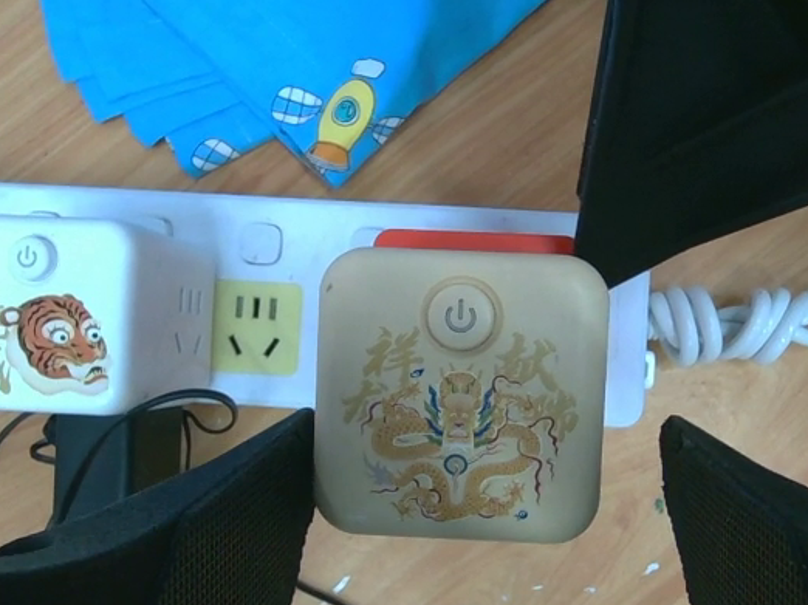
Q1. If the picture were mirrored horizontally, on which side of the white power strip would the tiger cube at pixel 79,294 show up, left or right?
A) right B) left
A1. A) right

Q2. Splitting the image with a vertical line between the white power strip and the tiger cube at pixel 79,294, is the white power strip in the right or left part?
A) left B) right
A2. B) right

